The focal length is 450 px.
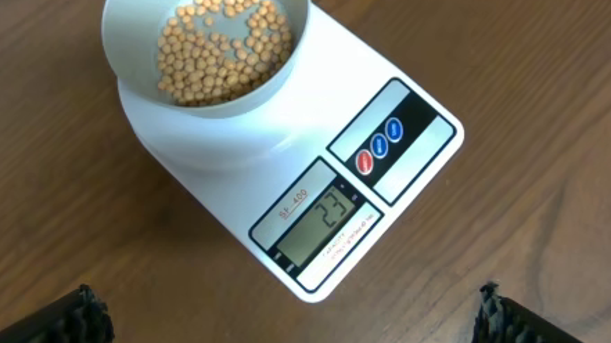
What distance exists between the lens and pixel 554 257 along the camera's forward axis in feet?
0.93

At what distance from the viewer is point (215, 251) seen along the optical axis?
0.30 m

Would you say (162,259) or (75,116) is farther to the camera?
(75,116)

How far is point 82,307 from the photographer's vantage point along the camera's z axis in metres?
0.09

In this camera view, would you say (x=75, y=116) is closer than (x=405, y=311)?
No

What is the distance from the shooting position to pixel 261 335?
11.21 inches

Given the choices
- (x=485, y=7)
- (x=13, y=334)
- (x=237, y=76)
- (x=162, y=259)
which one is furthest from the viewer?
(x=485, y=7)

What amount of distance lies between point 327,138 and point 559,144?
15.4 centimetres

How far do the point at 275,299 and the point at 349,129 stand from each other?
11.9cm

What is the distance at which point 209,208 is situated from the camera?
28.2 cm

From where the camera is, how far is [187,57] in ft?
0.94

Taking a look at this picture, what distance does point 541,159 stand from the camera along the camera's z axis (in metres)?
0.30

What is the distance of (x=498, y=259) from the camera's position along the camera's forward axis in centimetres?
28.6

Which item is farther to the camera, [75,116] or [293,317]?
[75,116]

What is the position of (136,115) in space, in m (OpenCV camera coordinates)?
(-0.105, -0.035, 0.276)

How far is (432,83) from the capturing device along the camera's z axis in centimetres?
31.7

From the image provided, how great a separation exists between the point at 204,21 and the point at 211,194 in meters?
0.11

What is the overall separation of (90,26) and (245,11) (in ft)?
0.47

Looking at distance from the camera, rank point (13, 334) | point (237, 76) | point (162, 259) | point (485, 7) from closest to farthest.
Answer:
point (13, 334) → point (237, 76) → point (162, 259) → point (485, 7)

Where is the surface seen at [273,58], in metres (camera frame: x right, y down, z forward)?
(-0.020, -0.071, 0.280)

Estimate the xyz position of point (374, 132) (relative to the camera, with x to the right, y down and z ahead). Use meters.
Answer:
(0.044, -0.026, 0.291)

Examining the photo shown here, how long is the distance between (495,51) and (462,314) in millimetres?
182

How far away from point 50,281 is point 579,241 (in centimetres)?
34.7
